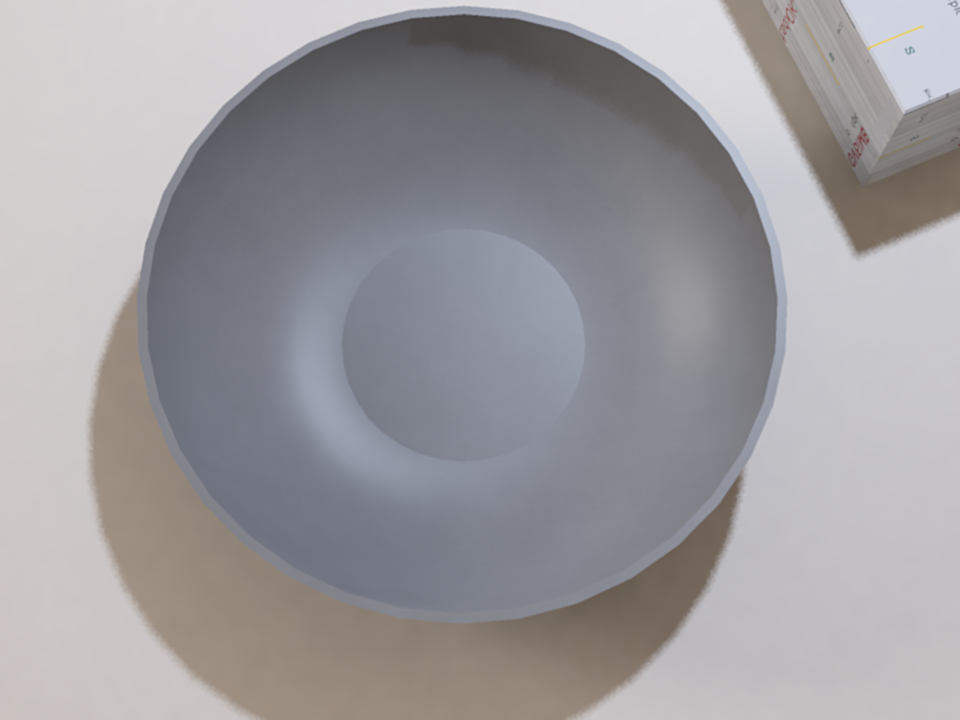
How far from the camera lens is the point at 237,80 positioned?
22.96 inches

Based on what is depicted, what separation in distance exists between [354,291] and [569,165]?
0.083 metres

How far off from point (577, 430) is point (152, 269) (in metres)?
0.144

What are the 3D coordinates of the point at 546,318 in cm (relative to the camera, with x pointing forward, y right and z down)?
(55.4, 2.2, -1.4)

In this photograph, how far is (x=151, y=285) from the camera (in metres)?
0.510

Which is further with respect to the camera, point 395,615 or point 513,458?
point 513,458

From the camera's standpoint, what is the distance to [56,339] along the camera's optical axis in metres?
0.556

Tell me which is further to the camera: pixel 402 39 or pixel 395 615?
pixel 402 39

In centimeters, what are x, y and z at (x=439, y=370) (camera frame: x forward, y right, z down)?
(54.9, -1.3, 0.3)

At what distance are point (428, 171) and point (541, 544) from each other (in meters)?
0.134

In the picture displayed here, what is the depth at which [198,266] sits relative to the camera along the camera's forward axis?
532 mm

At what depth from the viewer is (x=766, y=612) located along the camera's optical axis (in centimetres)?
53.0

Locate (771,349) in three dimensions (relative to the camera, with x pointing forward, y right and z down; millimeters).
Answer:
(505, 88, -3)

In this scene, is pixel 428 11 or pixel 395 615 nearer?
pixel 395 615

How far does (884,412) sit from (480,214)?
0.489ft

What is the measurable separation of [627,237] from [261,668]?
0.601 feet

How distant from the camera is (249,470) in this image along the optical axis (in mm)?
518

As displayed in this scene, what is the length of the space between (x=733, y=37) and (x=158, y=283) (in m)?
0.221

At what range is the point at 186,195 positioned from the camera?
523 mm

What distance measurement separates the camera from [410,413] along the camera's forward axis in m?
0.545

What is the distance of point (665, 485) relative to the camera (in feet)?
1.695
